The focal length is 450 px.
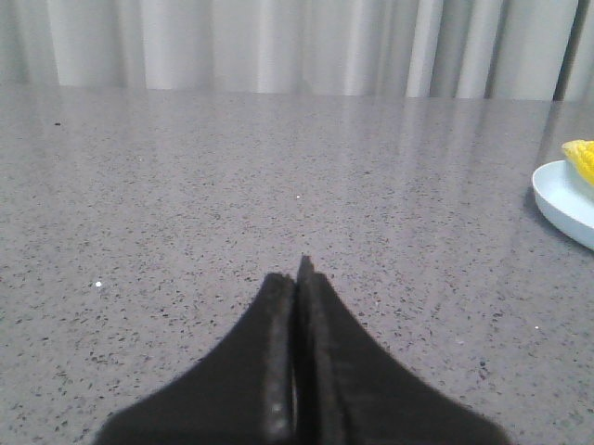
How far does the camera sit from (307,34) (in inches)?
28.48

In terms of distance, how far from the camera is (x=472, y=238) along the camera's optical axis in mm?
315

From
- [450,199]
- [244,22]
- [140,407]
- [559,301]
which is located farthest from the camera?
[244,22]

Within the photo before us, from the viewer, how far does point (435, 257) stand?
0.291 meters

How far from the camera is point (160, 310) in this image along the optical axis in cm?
23.5

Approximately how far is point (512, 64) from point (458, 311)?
64.0 cm

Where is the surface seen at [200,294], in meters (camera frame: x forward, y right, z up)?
(0.248, -0.053, -0.050)

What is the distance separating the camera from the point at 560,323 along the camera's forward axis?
0.237 meters

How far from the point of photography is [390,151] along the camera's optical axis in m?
0.480

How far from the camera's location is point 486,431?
0.058 m

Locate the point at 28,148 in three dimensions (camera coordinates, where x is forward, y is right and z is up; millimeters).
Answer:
(450, -264, 52)

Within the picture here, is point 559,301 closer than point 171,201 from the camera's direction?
Yes

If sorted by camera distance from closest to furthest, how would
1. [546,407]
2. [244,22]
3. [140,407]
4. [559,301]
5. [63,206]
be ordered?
[140,407], [546,407], [559,301], [63,206], [244,22]

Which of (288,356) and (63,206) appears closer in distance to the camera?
(288,356)

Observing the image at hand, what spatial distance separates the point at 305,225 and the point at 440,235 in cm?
9.3

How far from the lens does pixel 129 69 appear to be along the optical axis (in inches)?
28.84

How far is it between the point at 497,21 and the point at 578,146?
0.406m

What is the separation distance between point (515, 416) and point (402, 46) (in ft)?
2.097

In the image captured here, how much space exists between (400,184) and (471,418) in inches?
13.61

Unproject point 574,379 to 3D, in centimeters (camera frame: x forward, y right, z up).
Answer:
(20.3, 12.2, -7.9)

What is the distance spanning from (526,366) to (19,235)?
302 millimetres

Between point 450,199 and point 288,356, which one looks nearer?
point 288,356

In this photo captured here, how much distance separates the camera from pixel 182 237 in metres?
0.301
